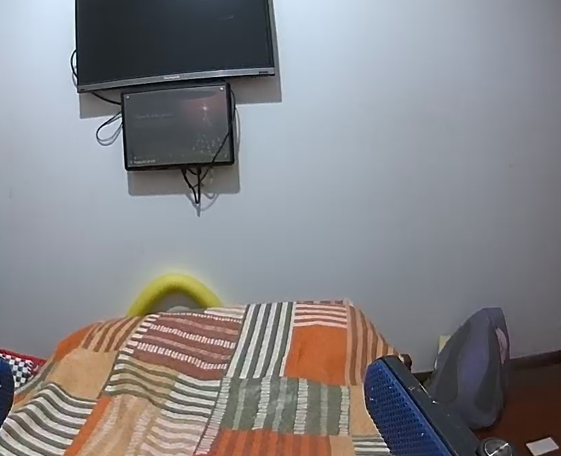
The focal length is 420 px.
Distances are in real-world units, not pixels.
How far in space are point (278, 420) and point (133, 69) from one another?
49.05 inches

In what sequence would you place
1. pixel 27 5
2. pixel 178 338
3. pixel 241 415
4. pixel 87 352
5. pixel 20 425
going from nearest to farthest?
pixel 20 425 < pixel 241 415 < pixel 87 352 < pixel 178 338 < pixel 27 5

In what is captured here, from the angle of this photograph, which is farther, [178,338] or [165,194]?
[165,194]

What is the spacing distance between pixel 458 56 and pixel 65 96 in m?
1.55

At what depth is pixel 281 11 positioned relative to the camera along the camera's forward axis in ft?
4.66

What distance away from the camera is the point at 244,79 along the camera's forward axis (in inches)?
57.18

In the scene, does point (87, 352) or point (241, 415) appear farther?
point (87, 352)

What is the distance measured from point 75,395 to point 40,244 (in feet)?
3.63

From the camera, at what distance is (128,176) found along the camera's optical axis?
1.48 metres

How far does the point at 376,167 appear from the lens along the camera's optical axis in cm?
153.1

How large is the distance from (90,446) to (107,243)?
111.6cm

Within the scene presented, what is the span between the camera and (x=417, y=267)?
1602 millimetres

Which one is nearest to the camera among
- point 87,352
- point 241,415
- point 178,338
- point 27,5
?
point 241,415

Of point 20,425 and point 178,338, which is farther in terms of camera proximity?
point 178,338

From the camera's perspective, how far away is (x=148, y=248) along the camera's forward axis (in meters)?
1.52

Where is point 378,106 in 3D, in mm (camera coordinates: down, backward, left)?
(-444, -1496, -376)

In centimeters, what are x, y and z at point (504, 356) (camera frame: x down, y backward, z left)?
(45.9, -138.8, -87.7)

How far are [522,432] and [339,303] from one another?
1076mm

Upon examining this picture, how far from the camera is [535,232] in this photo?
162.0 centimetres

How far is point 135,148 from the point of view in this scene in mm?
1387

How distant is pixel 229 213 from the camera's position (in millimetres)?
1524

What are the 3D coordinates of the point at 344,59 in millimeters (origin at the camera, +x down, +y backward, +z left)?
(-614, -1464, -259)

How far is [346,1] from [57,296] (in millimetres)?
1644
